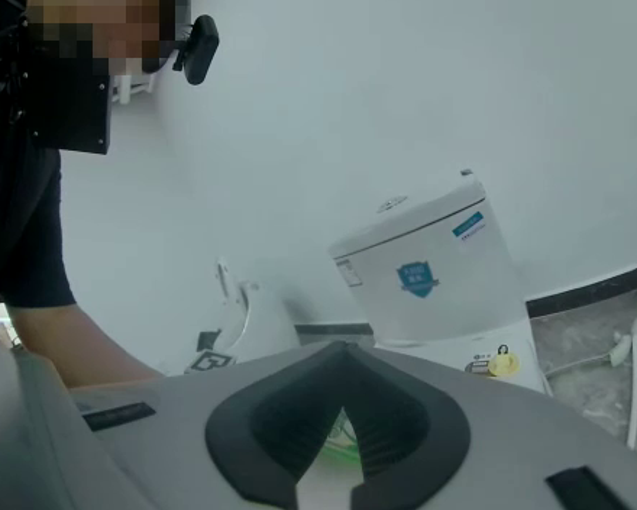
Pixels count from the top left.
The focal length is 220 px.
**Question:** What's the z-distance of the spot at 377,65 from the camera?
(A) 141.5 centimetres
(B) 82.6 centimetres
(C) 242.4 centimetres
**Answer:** B

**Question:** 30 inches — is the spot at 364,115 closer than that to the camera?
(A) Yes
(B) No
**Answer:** B

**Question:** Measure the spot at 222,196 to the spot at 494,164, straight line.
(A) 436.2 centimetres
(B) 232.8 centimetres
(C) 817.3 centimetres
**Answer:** B

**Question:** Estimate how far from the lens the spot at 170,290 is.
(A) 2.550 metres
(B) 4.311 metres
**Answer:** A

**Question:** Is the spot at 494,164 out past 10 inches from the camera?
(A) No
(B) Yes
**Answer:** B

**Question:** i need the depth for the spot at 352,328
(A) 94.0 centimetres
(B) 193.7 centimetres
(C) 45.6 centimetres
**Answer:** B

